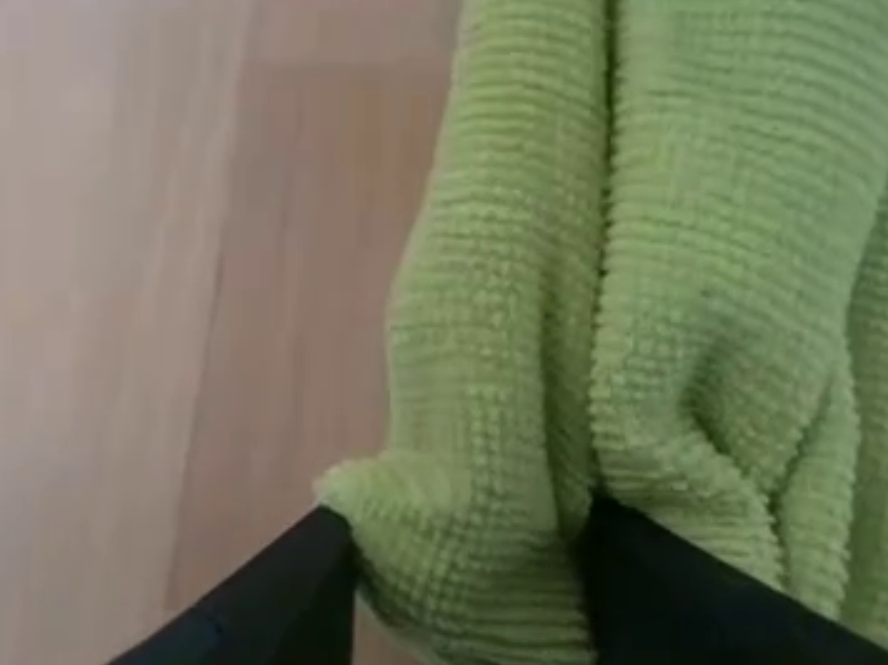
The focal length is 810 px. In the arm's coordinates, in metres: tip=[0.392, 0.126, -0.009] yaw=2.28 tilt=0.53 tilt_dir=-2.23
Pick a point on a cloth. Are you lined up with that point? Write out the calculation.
Cloth: pixel (794, 306)
Spot straight below the gripper: (468, 561)
Gap right in the image ≈ 0.044 m
Gap up in the image ≈ 0.035 m
Image right, in the arm's axes = (cos(yaw), sin(yaw)) = (cos(2.28), sin(2.28)) = (-0.651, 0.759)
Image up, in the arm's axes = (-sin(yaw), cos(yaw)) = (-0.759, -0.651)
Move = gap right × image right + gap up × image up = 0.044 × (-0.651, 0.759) + 0.035 × (-0.759, -0.651) = (-0.055, 0.011) m
New position = tip + move = (0.392, 0.126) + (-0.055, 0.011) = (0.337, 0.137) m
Length of the move = √((-0.055)² + 0.011²) = 0.056 m
Lined up (within 0.02 m)? 0.056 ≥ 0.02, so no
